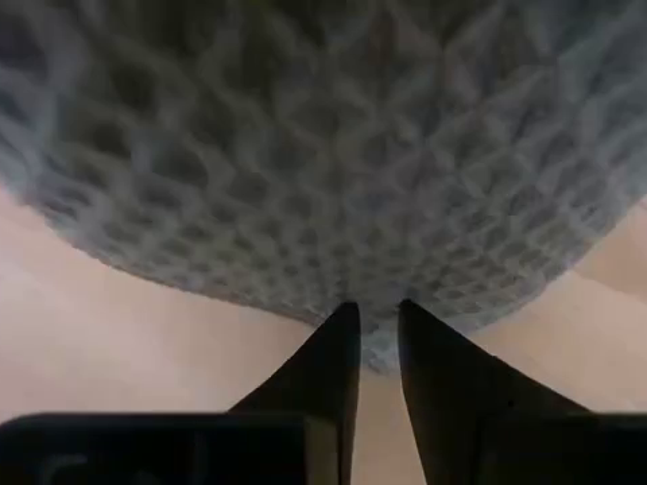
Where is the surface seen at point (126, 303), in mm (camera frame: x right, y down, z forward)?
(-71, 22, 161)

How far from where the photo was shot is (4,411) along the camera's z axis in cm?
15.2

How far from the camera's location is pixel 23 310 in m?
0.17

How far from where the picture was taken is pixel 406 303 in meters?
0.10

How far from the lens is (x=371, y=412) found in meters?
0.14

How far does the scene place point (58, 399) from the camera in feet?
0.50

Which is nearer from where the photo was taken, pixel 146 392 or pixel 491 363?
pixel 491 363

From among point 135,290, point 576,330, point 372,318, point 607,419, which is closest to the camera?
point 607,419

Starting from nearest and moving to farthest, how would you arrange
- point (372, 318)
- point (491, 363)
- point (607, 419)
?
point (607, 419)
point (491, 363)
point (372, 318)

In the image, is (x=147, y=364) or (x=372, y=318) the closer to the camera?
(x=372, y=318)

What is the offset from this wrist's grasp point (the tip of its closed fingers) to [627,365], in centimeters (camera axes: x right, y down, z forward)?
(8.3, 2.1, 2.7)

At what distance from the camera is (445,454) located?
7.3 centimetres

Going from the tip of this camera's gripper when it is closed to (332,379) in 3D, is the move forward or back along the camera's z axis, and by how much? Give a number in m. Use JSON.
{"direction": "back", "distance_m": 0.041}

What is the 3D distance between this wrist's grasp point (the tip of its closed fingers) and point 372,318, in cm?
1.0

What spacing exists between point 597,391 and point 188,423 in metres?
0.14

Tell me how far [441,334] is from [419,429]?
0.02m

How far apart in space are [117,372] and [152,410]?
0.062 ft

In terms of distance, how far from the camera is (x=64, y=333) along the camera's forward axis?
16.0 centimetres

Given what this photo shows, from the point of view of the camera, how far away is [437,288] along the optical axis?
10.7cm

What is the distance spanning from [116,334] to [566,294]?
15.8cm

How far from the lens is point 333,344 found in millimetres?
81

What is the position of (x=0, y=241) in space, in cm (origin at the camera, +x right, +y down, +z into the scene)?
(-12.6, 0.0, 17.6)

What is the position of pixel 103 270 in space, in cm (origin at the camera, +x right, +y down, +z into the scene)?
(-8.2, 1.0, 16.7)

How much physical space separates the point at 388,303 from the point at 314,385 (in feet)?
0.16

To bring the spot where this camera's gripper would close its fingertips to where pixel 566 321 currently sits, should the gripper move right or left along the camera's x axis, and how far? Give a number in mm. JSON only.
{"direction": "right", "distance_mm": 66}

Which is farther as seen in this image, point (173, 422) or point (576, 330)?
point (576, 330)
